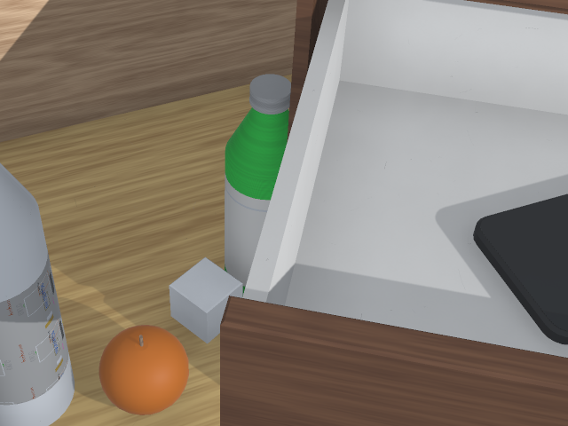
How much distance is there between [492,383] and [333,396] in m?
0.050

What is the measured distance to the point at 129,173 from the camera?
84.2cm

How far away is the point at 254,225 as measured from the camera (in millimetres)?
676

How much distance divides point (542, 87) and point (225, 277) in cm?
32.1

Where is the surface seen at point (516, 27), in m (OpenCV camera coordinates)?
(0.116, -0.093, 0.444)

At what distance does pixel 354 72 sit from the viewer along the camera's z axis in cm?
48.1

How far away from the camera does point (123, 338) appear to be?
63.4cm

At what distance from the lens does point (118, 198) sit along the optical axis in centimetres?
81.8

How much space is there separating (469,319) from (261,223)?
318mm

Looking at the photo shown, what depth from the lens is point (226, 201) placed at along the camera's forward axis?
686 millimetres

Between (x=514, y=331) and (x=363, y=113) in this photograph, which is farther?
(x=363, y=113)

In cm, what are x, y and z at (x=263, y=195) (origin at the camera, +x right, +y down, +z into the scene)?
(-1.6, -1.3, 65.2)

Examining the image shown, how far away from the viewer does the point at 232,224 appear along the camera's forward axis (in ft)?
2.267

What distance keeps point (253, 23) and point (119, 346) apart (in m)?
0.405

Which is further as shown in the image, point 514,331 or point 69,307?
point 69,307

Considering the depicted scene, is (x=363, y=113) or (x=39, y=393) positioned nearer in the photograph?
(x=363, y=113)

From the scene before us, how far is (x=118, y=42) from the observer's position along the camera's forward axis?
845mm

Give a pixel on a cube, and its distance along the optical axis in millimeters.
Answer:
[202, 298], 685 millimeters
